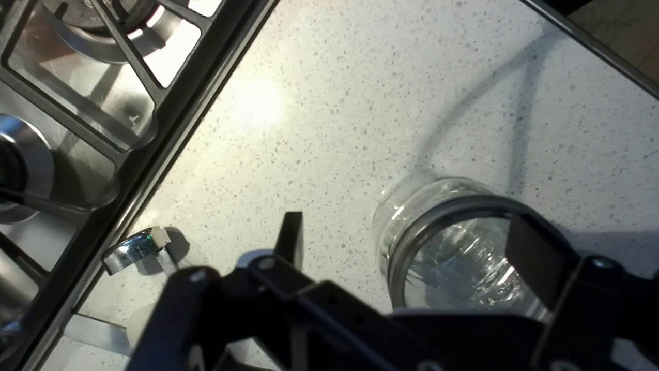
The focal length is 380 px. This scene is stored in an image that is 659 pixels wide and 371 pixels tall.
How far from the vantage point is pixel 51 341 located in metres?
0.383

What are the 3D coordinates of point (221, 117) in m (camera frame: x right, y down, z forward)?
(-0.099, -0.063, 0.350)

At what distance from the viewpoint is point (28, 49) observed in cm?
39.2

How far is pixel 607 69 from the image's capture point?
31.9cm

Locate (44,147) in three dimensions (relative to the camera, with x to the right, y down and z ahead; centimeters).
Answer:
(-29.7, -4.0, 39.7)

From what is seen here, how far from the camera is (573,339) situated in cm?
7.6

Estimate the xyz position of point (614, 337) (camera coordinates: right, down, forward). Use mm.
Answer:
(60, 32, 79)

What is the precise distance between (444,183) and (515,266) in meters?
0.183

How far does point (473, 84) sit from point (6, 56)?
1.304ft

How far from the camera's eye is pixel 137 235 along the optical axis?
324mm

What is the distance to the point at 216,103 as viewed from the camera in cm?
35.0

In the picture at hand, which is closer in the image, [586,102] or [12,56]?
[586,102]

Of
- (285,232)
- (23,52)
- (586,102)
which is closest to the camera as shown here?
(285,232)

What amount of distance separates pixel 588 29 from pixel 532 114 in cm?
108.1

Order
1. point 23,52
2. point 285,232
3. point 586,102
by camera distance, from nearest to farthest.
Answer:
point 285,232
point 586,102
point 23,52

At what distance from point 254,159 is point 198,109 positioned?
6.6 centimetres

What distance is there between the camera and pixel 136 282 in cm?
37.6

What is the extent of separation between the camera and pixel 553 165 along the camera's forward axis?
330mm

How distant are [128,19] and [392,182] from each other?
284mm

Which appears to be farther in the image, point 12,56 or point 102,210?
point 12,56

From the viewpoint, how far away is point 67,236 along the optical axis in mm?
397

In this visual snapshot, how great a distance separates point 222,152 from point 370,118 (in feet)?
0.460
